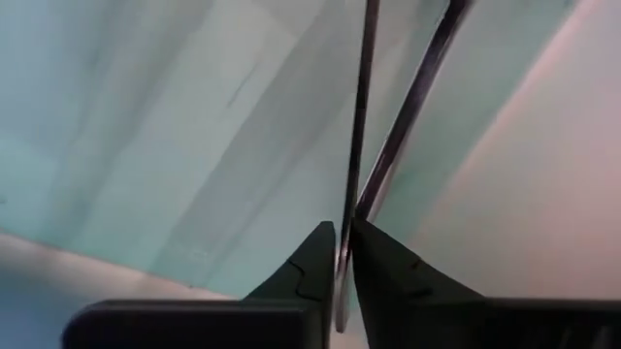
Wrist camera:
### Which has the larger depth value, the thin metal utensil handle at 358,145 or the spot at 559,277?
The spot at 559,277

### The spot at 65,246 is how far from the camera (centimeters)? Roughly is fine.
About 13 cm

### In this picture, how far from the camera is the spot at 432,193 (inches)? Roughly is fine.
About 4 in

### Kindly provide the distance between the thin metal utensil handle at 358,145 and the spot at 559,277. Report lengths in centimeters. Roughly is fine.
About 10 cm

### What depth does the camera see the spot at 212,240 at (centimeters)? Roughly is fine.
About 12 cm

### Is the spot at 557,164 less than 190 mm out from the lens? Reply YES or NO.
YES

